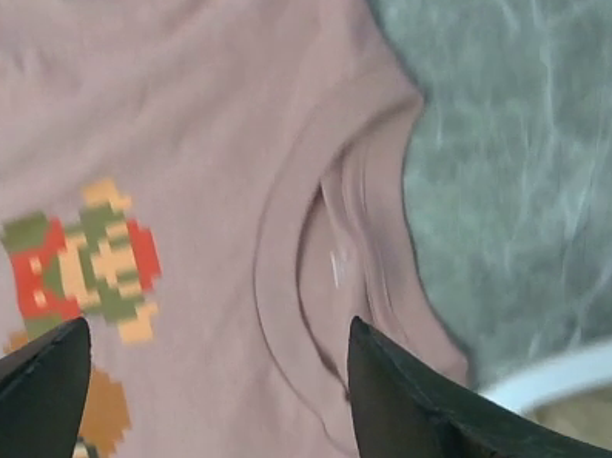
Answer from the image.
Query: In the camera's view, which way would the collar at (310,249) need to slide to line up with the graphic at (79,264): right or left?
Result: left
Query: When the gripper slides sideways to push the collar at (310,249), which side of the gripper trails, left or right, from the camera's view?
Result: left
